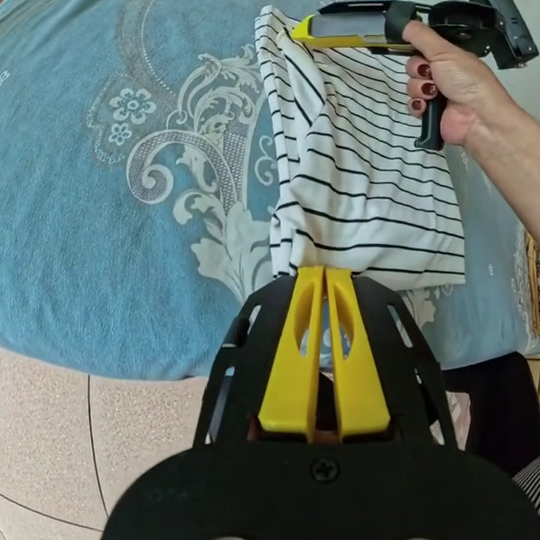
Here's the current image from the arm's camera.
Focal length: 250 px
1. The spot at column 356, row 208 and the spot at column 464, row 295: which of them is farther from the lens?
the spot at column 464, row 295
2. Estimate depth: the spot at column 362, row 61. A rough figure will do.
~414 mm
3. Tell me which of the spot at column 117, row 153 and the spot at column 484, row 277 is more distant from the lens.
the spot at column 484, row 277
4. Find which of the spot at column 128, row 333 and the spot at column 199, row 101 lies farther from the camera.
the spot at column 199, row 101
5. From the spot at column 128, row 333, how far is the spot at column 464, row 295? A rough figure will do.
~626 mm
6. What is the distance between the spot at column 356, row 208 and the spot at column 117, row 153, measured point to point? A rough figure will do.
~289 mm
